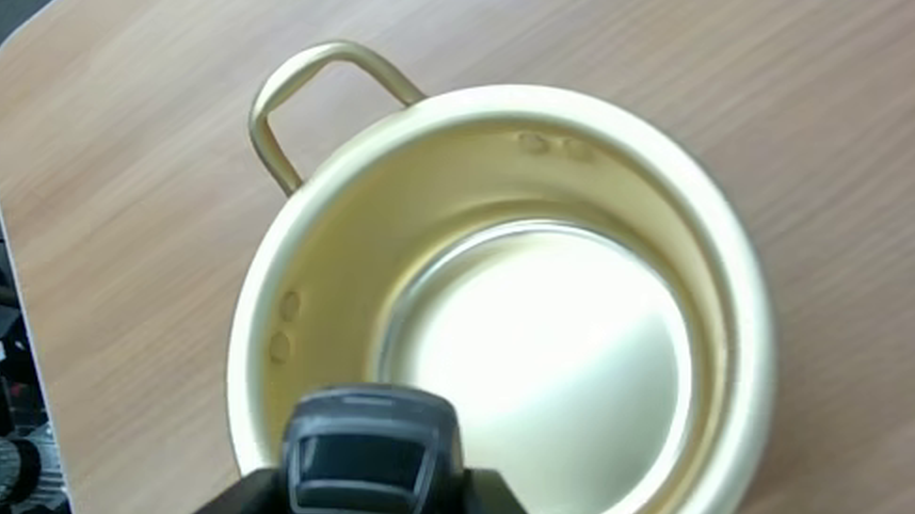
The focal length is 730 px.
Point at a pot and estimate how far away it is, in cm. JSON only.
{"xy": [513, 253], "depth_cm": 28.4}
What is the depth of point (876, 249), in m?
0.24
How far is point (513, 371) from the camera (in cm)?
27.3
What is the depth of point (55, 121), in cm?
40.7
